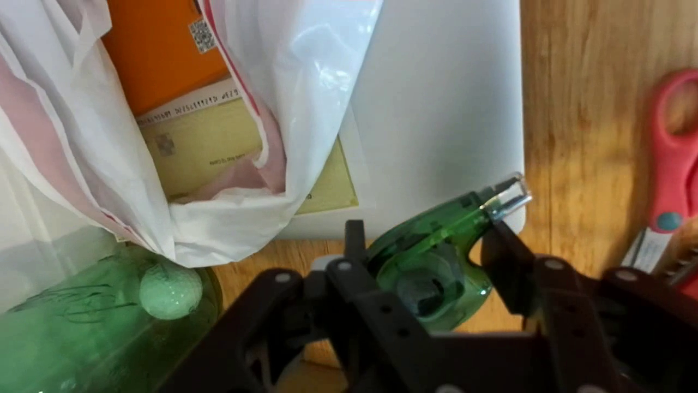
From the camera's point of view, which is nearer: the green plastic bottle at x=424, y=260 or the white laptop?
the green plastic bottle
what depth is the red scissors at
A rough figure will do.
about 182 mm
